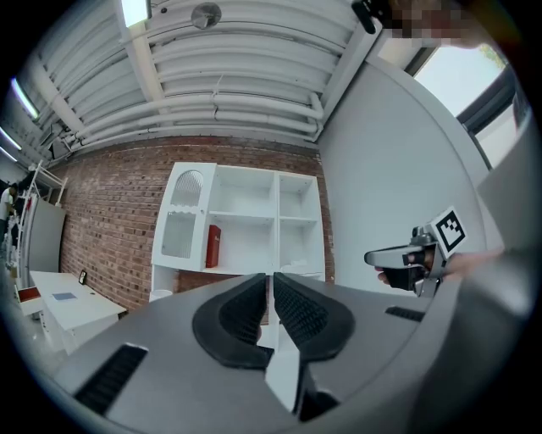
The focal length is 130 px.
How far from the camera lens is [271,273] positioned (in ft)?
2.19

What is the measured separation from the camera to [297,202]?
1.09m

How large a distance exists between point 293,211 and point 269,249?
15.69 inches

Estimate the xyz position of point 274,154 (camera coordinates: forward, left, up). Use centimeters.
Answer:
(128.8, -4.4, 64.4)

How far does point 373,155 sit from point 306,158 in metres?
0.75

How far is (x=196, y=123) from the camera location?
1025 millimetres

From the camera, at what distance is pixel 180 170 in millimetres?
703

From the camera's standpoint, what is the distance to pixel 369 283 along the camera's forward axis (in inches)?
27.54

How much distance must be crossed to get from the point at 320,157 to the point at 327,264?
1.22 meters

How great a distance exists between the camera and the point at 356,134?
2.832 ft

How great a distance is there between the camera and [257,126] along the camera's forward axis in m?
1.14

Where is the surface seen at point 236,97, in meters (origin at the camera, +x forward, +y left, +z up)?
(0.823, 0.283, 0.975)

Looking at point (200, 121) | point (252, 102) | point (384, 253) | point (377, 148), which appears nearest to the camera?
point (384, 253)

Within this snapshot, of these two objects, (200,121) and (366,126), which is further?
(200,121)

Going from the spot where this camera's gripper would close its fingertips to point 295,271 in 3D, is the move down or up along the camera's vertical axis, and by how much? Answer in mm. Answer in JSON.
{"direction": "down", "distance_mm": 268}

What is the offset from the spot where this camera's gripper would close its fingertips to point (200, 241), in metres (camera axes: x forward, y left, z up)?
(0.506, 0.379, -0.085)

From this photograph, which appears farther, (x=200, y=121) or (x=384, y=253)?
(x=200, y=121)

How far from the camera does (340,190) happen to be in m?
1.09

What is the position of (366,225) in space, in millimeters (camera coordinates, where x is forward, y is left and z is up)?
(806, -699, -74)

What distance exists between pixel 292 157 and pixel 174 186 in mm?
1156

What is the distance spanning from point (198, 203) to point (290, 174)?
62.0 cm

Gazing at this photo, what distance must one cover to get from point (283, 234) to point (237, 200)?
448 millimetres

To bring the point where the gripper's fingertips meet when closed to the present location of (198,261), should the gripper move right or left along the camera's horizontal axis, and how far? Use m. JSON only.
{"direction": "left", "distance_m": 0.379}

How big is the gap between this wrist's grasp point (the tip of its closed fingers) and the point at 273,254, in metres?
0.61

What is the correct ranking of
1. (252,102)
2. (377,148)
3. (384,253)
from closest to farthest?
(384,253) → (377,148) → (252,102)

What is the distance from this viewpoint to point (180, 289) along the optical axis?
76.2cm
